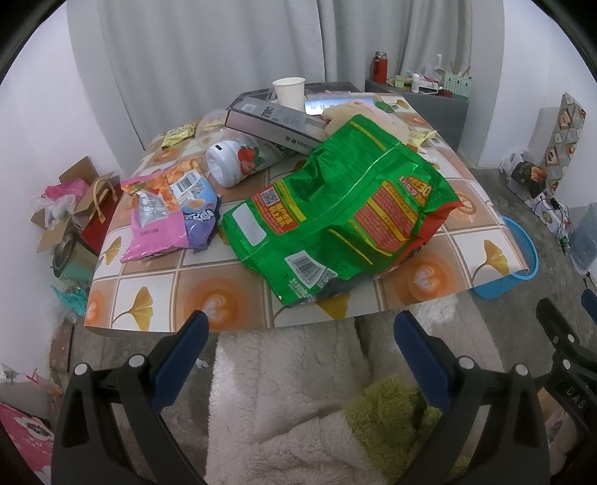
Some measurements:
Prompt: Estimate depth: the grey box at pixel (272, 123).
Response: ~23.3 cm

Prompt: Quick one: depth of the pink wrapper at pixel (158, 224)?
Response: ~22.4 cm

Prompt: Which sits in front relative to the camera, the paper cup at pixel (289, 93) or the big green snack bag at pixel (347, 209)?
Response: the big green snack bag

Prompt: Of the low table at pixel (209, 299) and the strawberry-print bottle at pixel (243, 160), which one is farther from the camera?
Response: the strawberry-print bottle

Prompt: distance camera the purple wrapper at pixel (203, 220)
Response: ~25.1 cm

